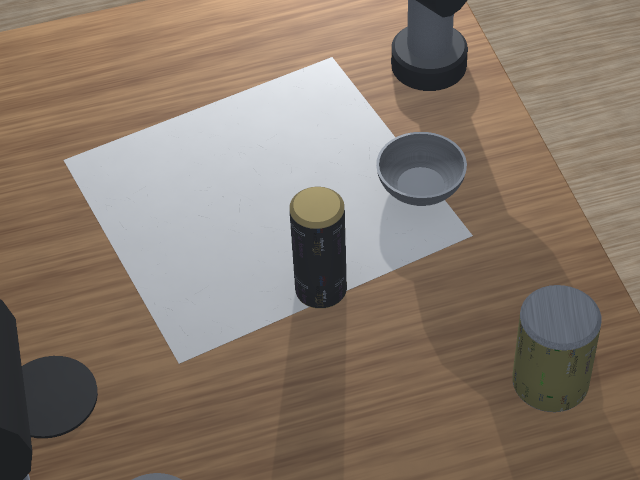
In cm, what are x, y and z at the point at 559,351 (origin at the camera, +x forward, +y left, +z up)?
(130.6, -21.6, -10.0)

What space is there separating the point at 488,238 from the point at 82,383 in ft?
1.467

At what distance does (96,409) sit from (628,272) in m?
1.495

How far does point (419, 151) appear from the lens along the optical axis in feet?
5.215

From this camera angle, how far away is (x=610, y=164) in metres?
2.848

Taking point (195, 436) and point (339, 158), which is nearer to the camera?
point (195, 436)

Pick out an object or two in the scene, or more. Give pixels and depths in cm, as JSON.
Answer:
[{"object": "can", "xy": [318, 246], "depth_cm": 139.4}, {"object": "coaster", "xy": [58, 395], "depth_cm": 141.2}]

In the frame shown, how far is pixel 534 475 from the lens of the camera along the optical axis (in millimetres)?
1343

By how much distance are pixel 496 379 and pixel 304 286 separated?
211 mm

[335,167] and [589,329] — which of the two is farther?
[335,167]

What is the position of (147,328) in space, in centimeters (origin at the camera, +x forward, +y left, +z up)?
(146.6, 17.4, -8.9)

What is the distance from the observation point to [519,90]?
2988 millimetres

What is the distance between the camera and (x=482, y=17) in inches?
123.47

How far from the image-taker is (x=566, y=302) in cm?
133.2

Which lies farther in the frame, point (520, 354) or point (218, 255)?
point (218, 255)

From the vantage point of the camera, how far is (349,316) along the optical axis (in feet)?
4.815

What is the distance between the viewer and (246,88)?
66.34 inches

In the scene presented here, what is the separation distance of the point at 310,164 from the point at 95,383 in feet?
1.173
